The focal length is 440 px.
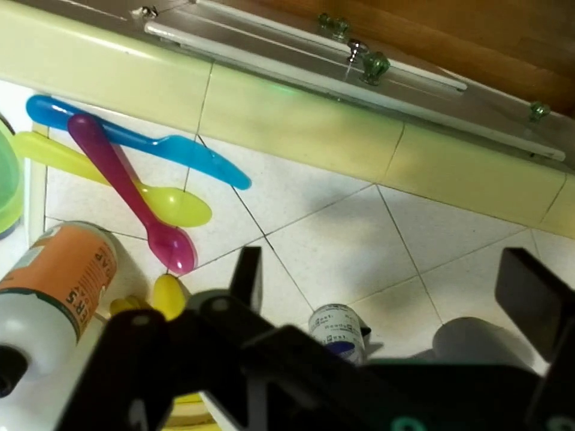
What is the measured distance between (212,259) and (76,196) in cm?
12.6

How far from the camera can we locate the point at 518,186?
0.373 metres

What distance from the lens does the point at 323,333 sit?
1.323ft

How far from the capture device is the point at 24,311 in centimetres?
28.6

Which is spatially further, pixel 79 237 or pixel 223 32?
pixel 223 32

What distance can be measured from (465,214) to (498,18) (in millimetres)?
993

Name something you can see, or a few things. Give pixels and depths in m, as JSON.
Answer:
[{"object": "yellow spoon", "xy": [173, 206], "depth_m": 0.374}, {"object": "glossy magenta spoon", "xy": [134, 197], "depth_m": 0.358}]

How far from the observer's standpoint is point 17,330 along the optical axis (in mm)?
282

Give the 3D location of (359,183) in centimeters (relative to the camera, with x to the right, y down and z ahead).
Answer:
(6.1, -2.7, 37.2)

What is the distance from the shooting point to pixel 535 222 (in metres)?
0.391

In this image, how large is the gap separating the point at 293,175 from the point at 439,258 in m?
0.163

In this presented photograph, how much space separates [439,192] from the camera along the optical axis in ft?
1.223

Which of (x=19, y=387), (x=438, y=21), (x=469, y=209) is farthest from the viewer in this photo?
(x=438, y=21)

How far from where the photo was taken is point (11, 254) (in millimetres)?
591

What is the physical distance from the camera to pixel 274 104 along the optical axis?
33.1 cm

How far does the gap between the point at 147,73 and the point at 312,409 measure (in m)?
0.294

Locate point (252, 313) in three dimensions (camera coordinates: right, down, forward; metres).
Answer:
(-0.009, 0.025, 0.113)

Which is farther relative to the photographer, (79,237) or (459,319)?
(459,319)
